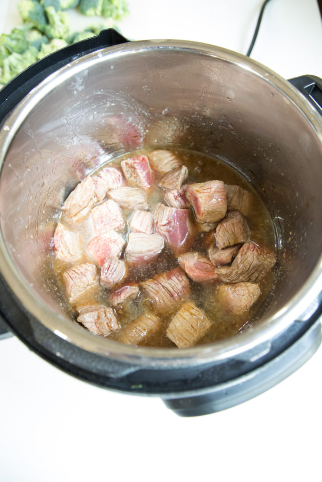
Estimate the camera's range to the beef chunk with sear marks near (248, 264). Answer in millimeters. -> 505 millimeters.
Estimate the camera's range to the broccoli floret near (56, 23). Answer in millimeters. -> 595 millimeters.
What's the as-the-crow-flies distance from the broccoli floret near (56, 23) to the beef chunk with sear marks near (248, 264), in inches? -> 13.8 inches.
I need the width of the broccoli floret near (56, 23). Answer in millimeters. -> 37 millimeters.
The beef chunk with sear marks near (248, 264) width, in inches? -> 1.4 inches.
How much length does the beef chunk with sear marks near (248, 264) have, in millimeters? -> 57 millimeters.
